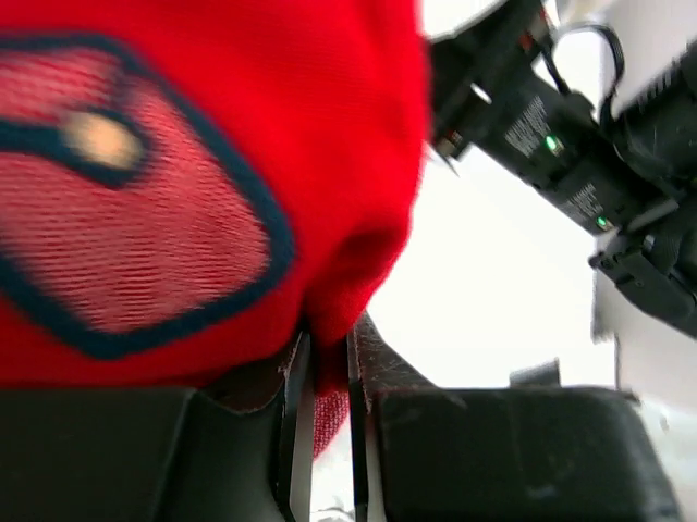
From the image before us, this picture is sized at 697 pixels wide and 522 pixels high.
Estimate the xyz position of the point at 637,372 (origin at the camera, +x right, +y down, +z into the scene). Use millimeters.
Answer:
(489, 181, 714)

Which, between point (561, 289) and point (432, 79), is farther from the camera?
point (561, 289)

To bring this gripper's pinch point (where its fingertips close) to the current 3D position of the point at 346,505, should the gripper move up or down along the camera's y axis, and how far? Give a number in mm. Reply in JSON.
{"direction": "down", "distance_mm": 190}

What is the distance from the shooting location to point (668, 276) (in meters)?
0.243

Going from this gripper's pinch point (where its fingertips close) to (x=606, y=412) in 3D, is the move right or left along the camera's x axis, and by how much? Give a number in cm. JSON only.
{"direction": "right", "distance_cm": 2.6}

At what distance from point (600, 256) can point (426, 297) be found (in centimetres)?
17.6

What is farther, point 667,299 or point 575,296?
point 575,296

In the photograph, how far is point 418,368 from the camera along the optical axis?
42.2cm

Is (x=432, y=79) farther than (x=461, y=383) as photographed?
No

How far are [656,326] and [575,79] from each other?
1.362 feet

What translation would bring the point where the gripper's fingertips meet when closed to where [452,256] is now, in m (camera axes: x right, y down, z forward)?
(0.114, -0.026, 0.297)

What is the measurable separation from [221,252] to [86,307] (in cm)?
2.9

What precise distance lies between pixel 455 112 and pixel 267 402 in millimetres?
221

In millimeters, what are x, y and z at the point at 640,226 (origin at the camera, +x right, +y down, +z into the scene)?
(177, -23, 256)

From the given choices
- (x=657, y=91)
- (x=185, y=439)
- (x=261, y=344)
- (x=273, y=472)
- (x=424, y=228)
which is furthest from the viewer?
(x=424, y=228)

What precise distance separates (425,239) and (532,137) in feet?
0.581

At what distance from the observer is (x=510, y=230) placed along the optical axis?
1.687 feet

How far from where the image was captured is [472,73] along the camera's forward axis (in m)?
0.226

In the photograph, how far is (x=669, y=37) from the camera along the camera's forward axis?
645mm

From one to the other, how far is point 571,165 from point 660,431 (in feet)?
1.038

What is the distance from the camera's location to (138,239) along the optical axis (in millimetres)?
87

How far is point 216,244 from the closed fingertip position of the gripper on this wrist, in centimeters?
6.3

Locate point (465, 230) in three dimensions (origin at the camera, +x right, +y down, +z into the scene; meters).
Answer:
(0.126, -0.038, 0.459)

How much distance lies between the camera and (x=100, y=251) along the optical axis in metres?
0.084

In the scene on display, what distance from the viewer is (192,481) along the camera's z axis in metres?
0.035

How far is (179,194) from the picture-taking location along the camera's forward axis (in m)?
0.089

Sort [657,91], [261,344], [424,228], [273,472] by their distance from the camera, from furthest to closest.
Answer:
[424,228], [657,91], [261,344], [273,472]
